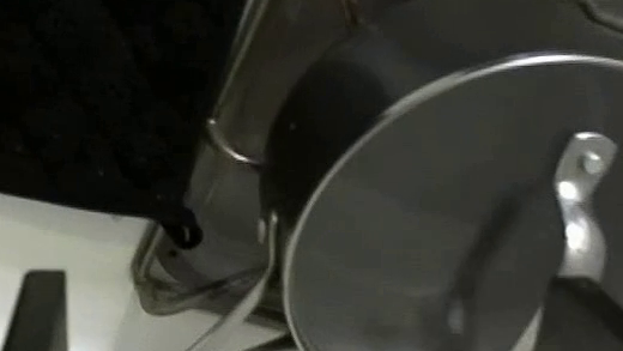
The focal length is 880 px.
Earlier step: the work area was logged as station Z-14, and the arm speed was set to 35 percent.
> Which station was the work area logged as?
Station Z-14
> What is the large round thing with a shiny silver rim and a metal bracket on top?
It is a lid.
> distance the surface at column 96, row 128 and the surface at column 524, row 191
18.7 cm
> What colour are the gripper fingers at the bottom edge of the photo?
Black or dark grey
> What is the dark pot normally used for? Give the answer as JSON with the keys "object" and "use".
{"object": "pot", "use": "cooking food"}
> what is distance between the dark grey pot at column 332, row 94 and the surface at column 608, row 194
11.4 cm
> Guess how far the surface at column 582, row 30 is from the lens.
34.5 cm
